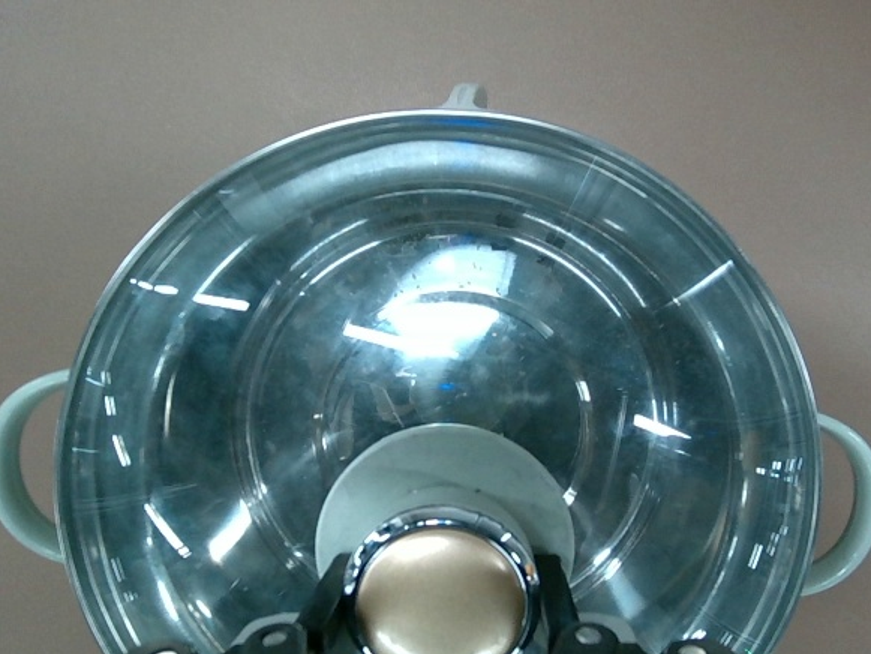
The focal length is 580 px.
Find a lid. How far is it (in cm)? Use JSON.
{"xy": [399, 270], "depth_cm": 20.8}
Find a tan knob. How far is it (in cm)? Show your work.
Pixel: (439, 599)
Edges: (356, 605), (525, 605)
Size in the image = 525 - 356 = 169 px
Actual size: about 3.9 cm
Distance = focal length * actual size / size in the image = 580 * 3.9 / 169 = 13.4 cm
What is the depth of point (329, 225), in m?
0.19
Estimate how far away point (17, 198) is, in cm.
29.8
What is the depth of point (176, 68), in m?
0.29
